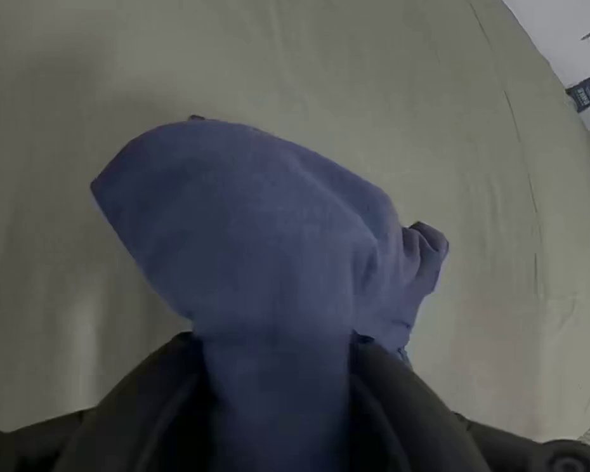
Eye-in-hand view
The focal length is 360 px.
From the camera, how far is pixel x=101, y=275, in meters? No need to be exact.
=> Approximately 0.15 meters.
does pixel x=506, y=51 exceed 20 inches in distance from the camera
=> Yes.
